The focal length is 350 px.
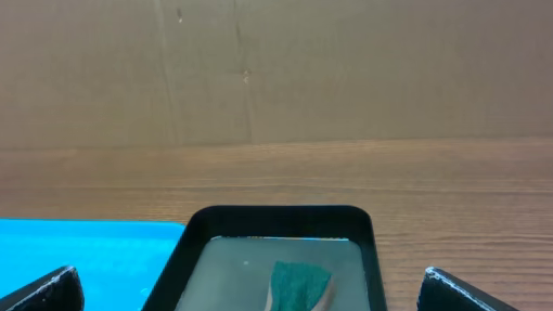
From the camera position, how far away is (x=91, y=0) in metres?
0.58

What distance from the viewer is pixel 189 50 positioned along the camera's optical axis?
60.0 cm

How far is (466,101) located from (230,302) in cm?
47.9

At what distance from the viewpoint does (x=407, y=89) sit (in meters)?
0.58

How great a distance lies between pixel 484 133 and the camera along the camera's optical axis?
1.945 ft

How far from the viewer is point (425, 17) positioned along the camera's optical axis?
532 millimetres

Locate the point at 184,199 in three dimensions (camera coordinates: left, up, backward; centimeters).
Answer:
(13.1, -6.3, -49.2)

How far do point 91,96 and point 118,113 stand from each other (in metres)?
0.06

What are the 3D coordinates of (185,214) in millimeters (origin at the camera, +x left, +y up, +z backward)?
(121, -78, -460)

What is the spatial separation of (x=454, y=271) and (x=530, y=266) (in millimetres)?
67

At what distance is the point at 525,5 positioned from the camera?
51.1 centimetres

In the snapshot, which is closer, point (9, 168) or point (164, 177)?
point (164, 177)

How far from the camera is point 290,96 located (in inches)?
24.03

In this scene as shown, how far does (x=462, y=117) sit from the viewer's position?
586 millimetres

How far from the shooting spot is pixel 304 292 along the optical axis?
294 millimetres

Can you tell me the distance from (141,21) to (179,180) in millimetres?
286

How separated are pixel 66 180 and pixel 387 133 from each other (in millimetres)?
560

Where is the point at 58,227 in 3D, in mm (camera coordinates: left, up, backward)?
(288, -94, -439)

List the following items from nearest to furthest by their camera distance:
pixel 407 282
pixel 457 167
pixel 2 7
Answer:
pixel 407 282
pixel 457 167
pixel 2 7

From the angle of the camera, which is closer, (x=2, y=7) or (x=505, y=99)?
(x=505, y=99)

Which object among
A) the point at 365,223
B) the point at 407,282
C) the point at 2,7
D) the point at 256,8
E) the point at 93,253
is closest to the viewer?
the point at 407,282

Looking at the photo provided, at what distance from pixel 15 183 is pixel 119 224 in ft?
1.04
